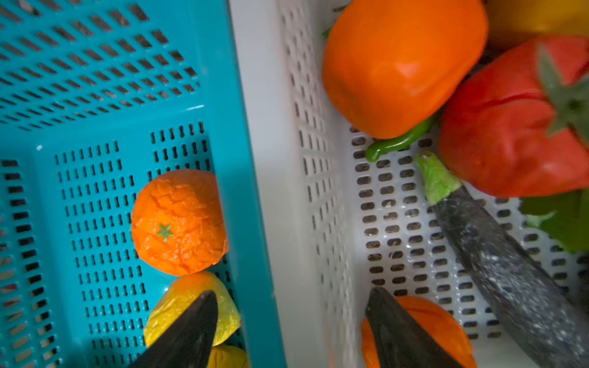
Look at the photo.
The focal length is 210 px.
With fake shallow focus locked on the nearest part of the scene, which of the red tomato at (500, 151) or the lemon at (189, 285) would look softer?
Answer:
The lemon
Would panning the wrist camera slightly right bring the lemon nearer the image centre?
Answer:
No
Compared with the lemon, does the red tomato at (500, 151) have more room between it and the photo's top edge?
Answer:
No
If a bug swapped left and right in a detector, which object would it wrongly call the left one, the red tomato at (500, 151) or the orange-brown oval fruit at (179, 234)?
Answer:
The red tomato
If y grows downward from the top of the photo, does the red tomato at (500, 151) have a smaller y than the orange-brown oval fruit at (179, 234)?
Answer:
Yes
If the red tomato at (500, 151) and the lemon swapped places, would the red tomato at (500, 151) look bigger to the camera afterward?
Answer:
No
